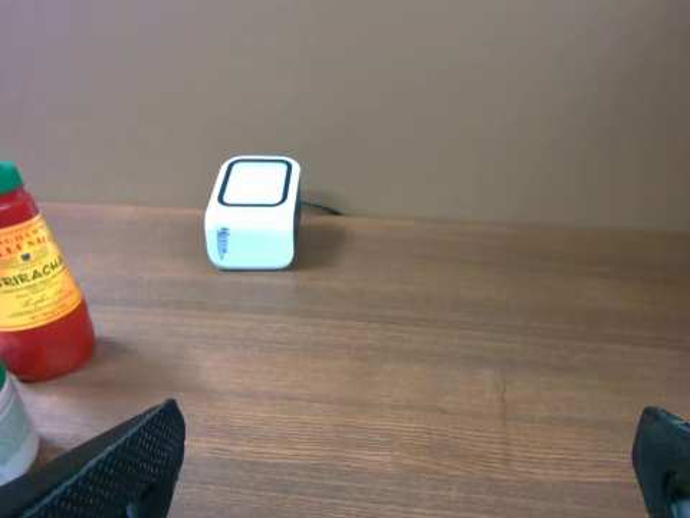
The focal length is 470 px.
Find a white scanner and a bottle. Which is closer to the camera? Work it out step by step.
White scanner: pixel (252, 210), depth ≈ 47.8 cm
Bottle: pixel (32, 308), depth ≈ 31.3 cm
Comparison: 31.3 < 47.8
Closer to the camera: bottle
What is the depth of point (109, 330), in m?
0.396
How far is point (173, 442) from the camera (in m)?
0.091
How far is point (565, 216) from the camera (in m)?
0.629
